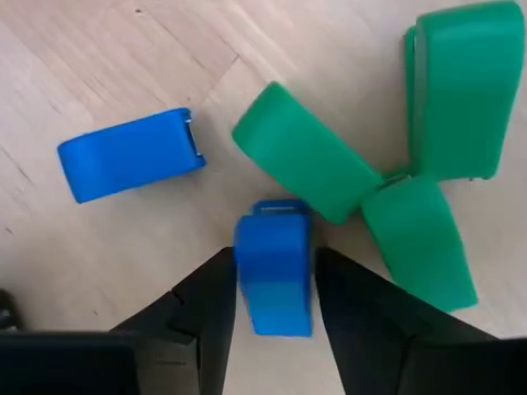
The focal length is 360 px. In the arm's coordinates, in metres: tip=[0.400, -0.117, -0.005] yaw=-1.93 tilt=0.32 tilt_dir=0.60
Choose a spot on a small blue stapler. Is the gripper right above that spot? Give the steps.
Small blue stapler: at (273, 269)
Spot straight below the gripper: (276, 263)
Gap right in the image ≈ 0.003 m
Gap up in the image ≈ 0.006 m
Image right, in the arm's axes = (cos(yaw), sin(yaw)) = (cos(-1.93), sin(-1.93)) = (-0.352, -0.936)
Image up, in the arm's axes = (-sin(yaw), cos(yaw)) = (0.936, -0.352)
Move = gap right · image right + gap up · image up = 0.003 · (-0.352, -0.936) + 0.006 · (0.936, -0.352) = (0.005, -0.005) m
New position = tip + move = (0.400, -0.117) + (0.005, -0.005) = (0.405, -0.122) m
Distance to move = √(0.005² + (-0.005)²) = 0.007 m
Lined up (within 0.02 m)? 0.007 < 0.02, so yes
